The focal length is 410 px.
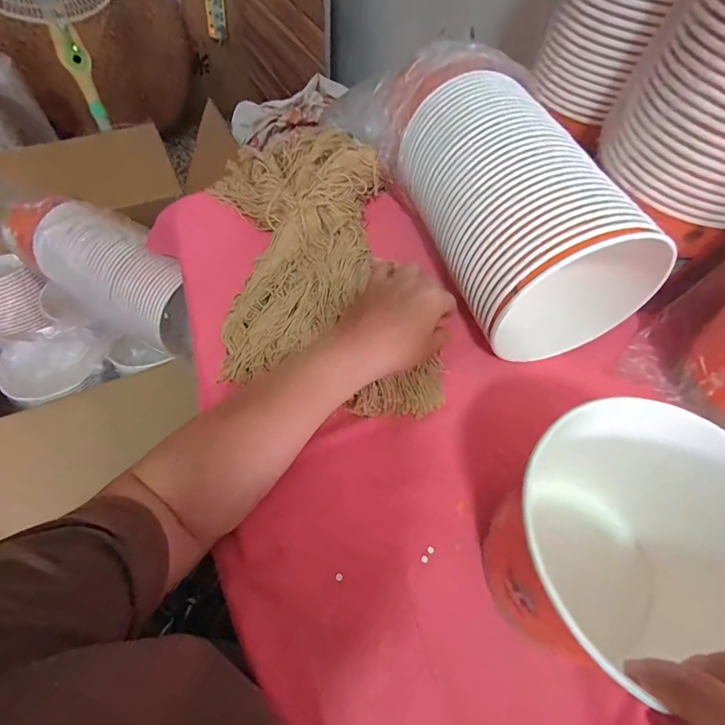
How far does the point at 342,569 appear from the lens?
325 millimetres

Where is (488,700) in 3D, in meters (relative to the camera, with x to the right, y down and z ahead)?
(0.089, 0.238, 0.291)

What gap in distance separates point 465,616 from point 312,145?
1.805ft

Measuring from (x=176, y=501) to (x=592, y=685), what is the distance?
1.056ft

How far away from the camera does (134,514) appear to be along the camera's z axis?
0.920 ft

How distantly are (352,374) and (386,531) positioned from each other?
13.5 cm

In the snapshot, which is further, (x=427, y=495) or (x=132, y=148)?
(x=132, y=148)

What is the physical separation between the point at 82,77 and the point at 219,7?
97.0 cm

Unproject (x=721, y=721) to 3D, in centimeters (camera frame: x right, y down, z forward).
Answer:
(13.1, 13.1, 15.0)

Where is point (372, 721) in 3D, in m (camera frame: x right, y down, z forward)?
(0.007, 0.246, 0.283)

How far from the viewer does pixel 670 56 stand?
344 millimetres

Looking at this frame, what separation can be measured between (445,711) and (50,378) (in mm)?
861

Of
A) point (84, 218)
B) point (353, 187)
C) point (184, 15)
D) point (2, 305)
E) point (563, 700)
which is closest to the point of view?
point (563, 700)

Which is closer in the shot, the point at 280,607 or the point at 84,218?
the point at 280,607

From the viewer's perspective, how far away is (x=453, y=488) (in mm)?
359

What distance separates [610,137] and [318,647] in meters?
0.529

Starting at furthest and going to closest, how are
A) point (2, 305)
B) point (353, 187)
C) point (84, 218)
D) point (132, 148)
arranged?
point (132, 148) → point (2, 305) → point (84, 218) → point (353, 187)

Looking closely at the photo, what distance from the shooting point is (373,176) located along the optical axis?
538 mm

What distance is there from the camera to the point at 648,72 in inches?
14.38

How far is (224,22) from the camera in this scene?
1.908 m

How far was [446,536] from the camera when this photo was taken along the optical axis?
1.118ft

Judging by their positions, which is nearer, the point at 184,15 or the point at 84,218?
the point at 84,218

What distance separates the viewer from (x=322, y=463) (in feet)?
1.204
